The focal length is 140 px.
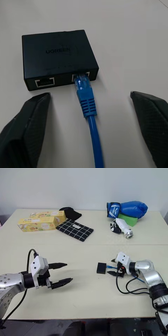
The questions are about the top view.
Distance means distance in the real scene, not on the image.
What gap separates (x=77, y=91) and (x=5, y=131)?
0.058m

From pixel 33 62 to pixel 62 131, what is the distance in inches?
2.18

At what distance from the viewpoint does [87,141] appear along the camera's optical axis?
0.097 meters

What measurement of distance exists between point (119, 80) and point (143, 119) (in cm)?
5.1

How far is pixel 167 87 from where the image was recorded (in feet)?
0.432

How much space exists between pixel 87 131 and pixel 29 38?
0.088 meters

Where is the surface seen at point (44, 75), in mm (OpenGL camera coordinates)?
(-28, 6, -98)

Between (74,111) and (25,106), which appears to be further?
(74,111)

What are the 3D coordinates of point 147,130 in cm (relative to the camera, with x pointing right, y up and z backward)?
(3.5, -2.6, -7.8)

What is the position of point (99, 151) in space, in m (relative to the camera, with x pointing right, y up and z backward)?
(0.010, -0.043, -0.088)

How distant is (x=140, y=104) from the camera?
0.088 metres

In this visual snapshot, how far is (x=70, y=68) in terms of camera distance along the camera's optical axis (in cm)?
10.5

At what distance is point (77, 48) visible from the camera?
0.116 m

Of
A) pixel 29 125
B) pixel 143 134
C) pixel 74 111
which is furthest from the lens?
pixel 74 111

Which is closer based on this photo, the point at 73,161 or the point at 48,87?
the point at 73,161

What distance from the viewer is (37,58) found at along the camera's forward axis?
105mm

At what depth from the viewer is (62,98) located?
112 millimetres

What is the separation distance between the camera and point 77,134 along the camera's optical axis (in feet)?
0.325

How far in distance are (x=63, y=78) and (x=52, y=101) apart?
21 millimetres

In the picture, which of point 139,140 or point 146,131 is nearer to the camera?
point 146,131

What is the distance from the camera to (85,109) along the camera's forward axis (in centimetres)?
10.0

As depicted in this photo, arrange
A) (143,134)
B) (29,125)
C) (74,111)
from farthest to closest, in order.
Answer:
1. (74,111)
2. (143,134)
3. (29,125)

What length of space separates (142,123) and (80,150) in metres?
0.045
